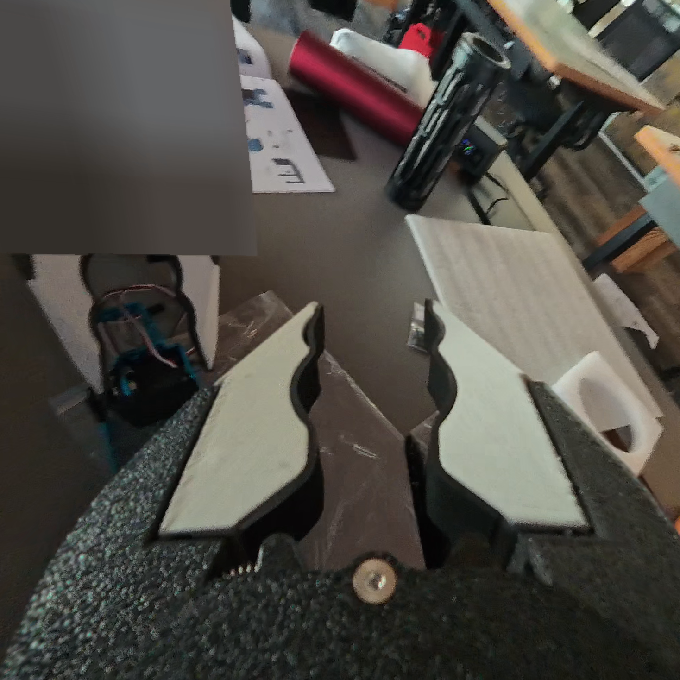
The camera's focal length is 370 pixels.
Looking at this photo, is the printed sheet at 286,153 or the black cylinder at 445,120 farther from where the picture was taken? The printed sheet.
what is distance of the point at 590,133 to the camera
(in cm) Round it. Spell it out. One hundred ninety-one centimetres.
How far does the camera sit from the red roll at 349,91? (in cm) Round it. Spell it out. Fifty-one centimetres.
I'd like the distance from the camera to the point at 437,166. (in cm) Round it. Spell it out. Forty-four centimetres.
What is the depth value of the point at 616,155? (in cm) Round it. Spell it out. Three hundred forty-four centimetres.
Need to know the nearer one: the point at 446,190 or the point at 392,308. The point at 392,308.
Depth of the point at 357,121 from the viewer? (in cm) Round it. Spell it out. Fifty-six centimetres.
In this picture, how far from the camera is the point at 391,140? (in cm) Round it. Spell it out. Fifty-five centimetres.
